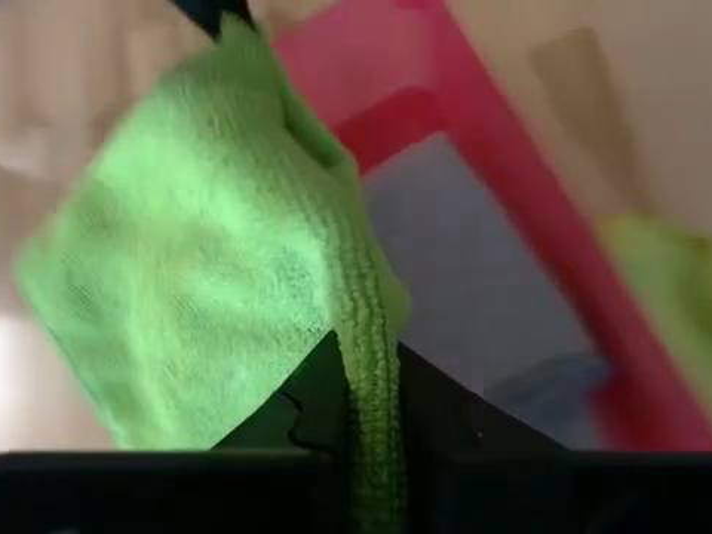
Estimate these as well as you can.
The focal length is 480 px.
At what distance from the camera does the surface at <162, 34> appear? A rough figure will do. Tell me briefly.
About 13 in.

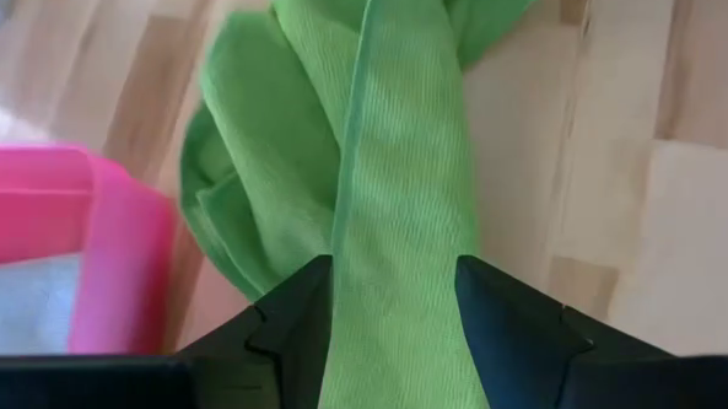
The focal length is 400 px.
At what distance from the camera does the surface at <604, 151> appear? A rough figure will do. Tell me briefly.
About 8 in.

